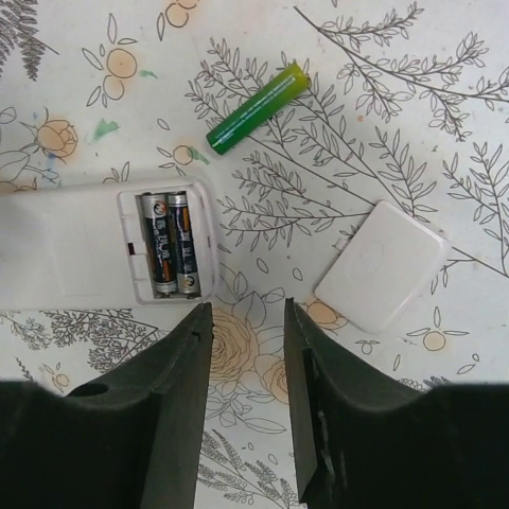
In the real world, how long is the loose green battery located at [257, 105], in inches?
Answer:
1.7 in
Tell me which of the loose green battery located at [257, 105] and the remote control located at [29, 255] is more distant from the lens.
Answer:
The remote control
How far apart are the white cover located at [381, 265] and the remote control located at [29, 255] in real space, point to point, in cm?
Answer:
14.9 cm
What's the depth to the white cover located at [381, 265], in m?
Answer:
0.168 m
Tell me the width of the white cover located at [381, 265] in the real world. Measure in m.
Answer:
0.049 m
